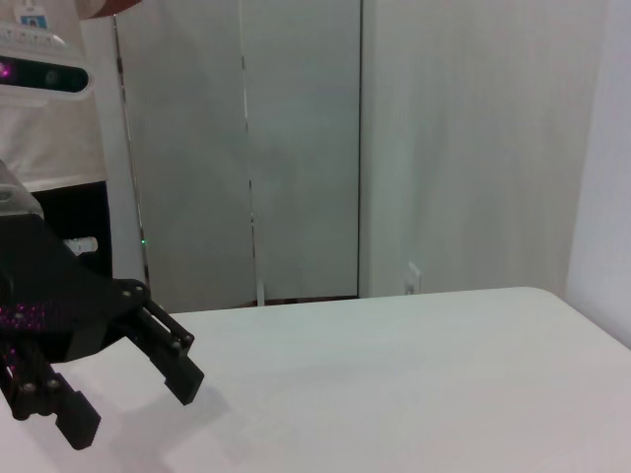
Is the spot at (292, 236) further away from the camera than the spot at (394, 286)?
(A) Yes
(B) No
A
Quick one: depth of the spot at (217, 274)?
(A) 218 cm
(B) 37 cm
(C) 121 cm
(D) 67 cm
A
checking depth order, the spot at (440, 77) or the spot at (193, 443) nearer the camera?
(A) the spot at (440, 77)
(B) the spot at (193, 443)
B
